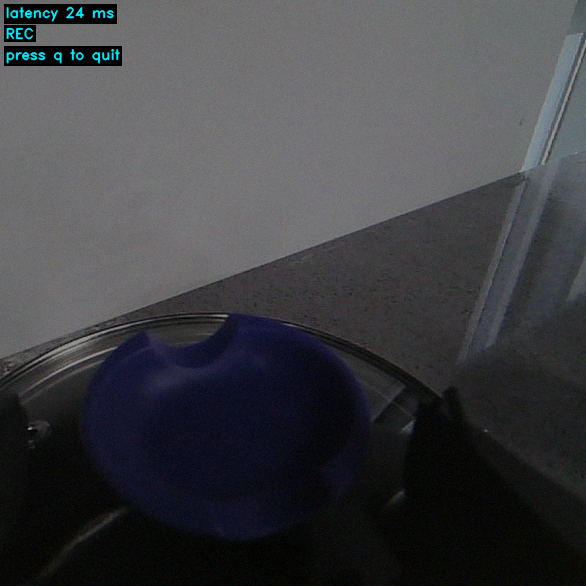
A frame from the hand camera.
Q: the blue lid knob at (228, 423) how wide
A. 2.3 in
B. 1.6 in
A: A
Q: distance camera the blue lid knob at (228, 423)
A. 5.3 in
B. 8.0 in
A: A
